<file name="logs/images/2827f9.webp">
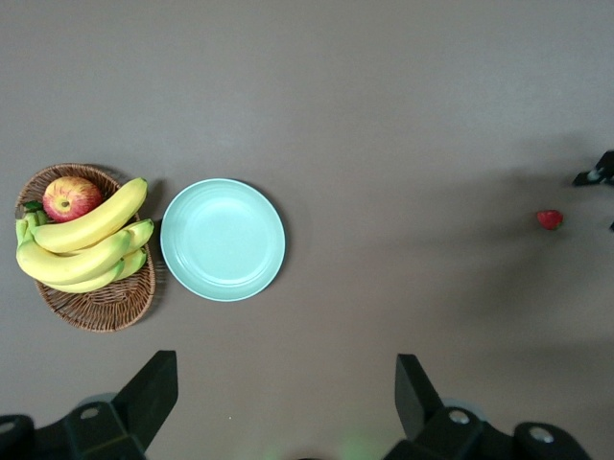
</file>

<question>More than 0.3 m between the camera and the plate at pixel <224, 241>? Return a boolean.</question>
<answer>true</answer>
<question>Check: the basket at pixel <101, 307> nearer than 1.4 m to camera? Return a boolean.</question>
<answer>true</answer>
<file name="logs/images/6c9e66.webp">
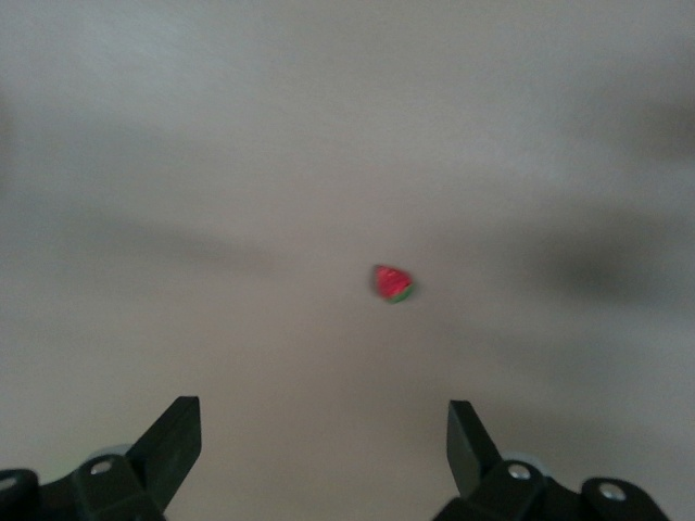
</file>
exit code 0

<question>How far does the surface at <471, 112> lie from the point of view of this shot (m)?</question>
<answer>0.363</answer>
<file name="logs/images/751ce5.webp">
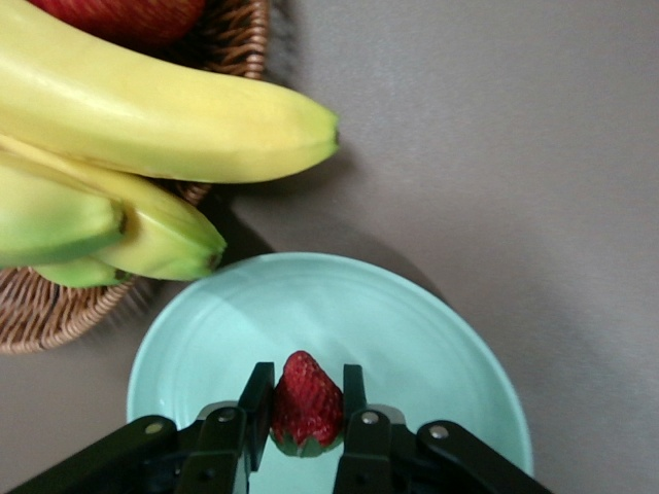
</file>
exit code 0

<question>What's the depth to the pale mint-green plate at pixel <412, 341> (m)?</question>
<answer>0.196</answer>
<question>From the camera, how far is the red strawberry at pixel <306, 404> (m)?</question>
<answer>0.136</answer>
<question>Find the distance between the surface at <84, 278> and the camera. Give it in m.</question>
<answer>0.172</answer>
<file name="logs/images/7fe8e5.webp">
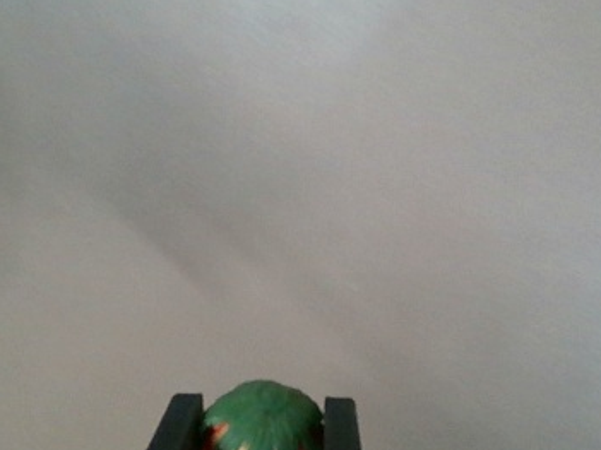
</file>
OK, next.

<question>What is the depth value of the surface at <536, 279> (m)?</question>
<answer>0.254</answer>
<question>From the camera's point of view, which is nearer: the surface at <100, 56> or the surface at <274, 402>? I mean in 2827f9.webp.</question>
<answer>surface at <100, 56></answer>
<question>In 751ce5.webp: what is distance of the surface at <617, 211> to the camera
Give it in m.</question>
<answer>0.173</answer>
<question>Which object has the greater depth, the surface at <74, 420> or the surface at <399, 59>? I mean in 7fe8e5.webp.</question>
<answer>surface at <74, 420></answer>
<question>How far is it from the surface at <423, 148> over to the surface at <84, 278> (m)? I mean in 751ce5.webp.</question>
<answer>0.162</answer>
